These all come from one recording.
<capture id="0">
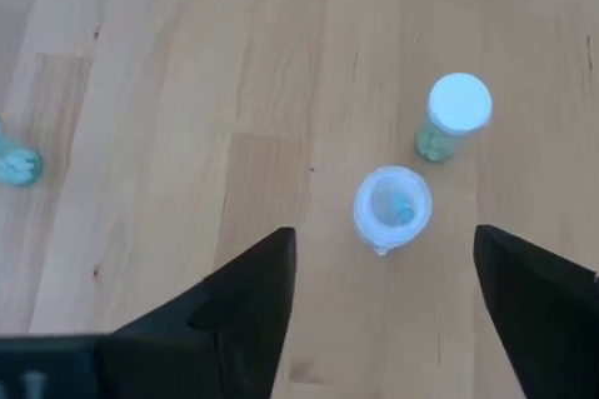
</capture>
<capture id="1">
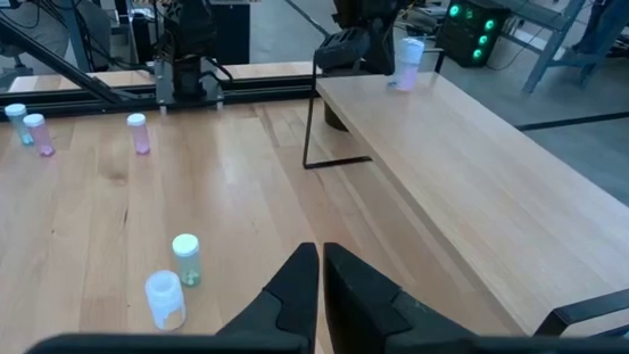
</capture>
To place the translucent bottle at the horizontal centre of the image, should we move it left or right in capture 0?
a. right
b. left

b

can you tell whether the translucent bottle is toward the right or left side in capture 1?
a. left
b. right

a

